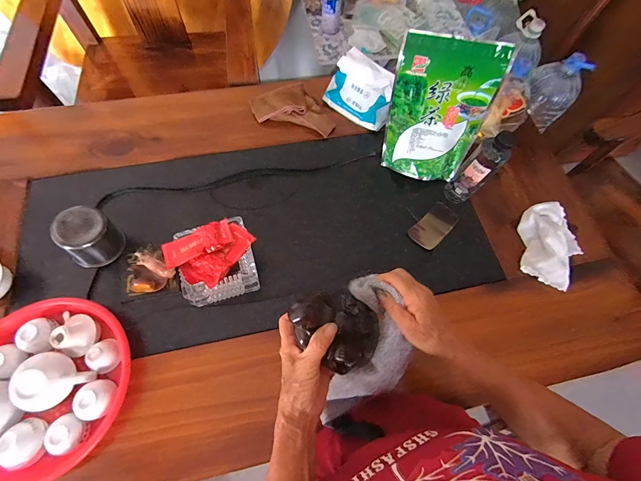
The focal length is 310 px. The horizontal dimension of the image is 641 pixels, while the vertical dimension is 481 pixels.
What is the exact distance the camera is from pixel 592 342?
55.7cm

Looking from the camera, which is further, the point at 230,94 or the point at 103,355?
the point at 230,94

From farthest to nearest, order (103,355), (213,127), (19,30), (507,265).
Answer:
(19,30) > (213,127) > (507,265) > (103,355)

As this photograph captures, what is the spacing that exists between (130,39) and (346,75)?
3.972ft

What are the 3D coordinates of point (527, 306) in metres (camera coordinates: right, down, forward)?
(0.390, 0.124, 0.574)

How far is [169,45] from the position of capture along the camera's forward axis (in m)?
1.180

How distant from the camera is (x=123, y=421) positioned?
473 mm

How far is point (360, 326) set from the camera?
0.375 meters

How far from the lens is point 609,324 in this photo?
56.6cm

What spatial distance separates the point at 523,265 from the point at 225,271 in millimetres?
555

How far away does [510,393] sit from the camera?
337 millimetres

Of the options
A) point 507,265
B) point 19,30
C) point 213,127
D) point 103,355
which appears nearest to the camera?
point 103,355

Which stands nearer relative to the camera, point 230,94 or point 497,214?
point 497,214

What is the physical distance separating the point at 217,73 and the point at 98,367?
1.057 meters

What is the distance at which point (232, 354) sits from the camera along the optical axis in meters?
0.520

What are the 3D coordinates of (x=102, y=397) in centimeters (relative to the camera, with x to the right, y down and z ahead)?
(-32.3, 23.3, 45.2)

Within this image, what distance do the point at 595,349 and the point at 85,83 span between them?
1693mm

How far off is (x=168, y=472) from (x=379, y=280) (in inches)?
16.57

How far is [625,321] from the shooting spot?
0.568 meters

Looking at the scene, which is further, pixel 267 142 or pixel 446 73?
pixel 267 142

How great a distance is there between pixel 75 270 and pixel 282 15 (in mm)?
1327

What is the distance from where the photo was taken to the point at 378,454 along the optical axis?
32.8 cm

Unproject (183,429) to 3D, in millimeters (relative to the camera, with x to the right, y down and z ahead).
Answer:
(-214, 294, 475)
